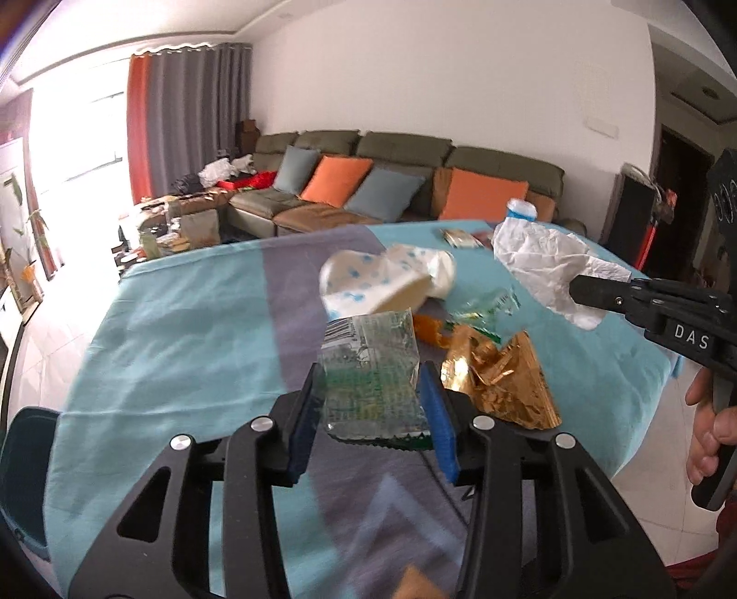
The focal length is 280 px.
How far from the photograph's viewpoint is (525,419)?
0.161 m

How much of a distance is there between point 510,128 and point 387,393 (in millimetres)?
1844

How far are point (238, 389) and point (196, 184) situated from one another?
115.79 inches

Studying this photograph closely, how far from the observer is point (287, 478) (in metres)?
0.061

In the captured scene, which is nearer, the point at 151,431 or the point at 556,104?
the point at 151,431

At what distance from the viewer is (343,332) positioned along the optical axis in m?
0.126

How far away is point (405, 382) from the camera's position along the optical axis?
0.109 meters

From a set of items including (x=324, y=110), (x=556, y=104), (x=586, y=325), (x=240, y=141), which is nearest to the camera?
(x=586, y=325)

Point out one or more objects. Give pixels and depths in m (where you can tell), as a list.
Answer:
- crumpled gold foil wrapper (502, 383): 0.178 m
- tissue (539, 263): 0.164 m
- tablecloth (184, 323): 0.227 m
- teal chair (28, 461)
- orange wrapper (429, 327): 0.235 m

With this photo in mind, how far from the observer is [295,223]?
1.543m

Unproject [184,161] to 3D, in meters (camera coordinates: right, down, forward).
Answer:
(-2.306, -1.670, 2.607)

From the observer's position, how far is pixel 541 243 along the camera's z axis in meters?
0.163

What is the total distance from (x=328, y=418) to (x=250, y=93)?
163.95 inches

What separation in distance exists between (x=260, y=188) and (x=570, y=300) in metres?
2.499

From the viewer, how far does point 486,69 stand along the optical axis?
1.258m

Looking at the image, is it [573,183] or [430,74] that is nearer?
[573,183]

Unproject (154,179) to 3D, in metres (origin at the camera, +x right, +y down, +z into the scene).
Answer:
(-2.581, -1.393, 2.401)

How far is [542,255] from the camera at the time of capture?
161mm
